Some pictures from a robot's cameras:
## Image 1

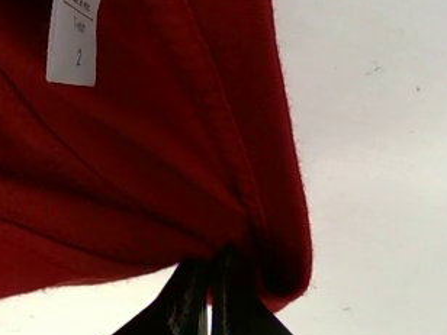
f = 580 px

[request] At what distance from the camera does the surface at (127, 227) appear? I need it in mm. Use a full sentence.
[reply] The distance between the lens and the surface at (127, 227) is 148 mm.
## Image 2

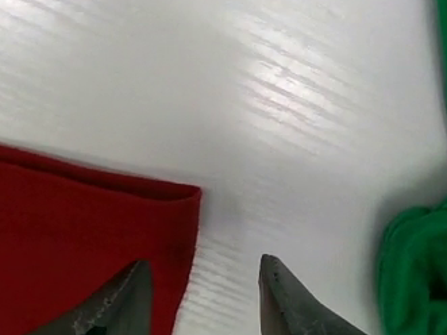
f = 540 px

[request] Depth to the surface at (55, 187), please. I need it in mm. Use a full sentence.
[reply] The depth at the surface at (55, 187) is 162 mm.
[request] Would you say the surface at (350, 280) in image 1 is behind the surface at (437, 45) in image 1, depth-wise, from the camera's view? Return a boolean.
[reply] True
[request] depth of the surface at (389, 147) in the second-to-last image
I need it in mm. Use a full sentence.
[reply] From where the picture was taken, the surface at (389, 147) in the second-to-last image is about 189 mm away.
